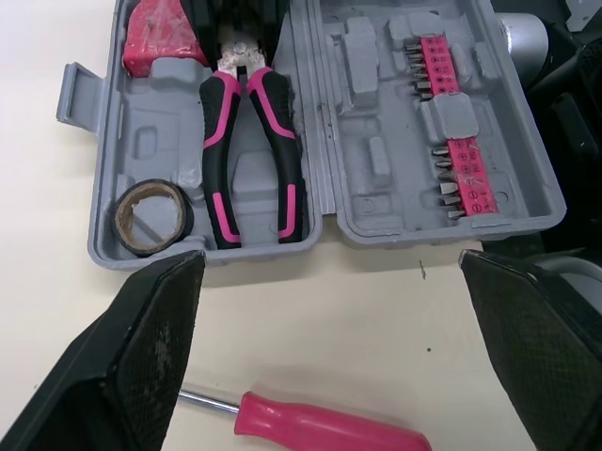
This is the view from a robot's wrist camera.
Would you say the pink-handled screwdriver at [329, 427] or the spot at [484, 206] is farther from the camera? the spot at [484, 206]
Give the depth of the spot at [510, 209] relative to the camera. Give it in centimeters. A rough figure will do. 20 centimeters
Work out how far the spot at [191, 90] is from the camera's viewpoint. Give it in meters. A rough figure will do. 0.23 meters
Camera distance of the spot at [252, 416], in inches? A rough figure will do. 6 inches
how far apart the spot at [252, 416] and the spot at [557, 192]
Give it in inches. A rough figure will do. 7 inches
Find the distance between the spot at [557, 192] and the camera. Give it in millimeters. 189 millimeters
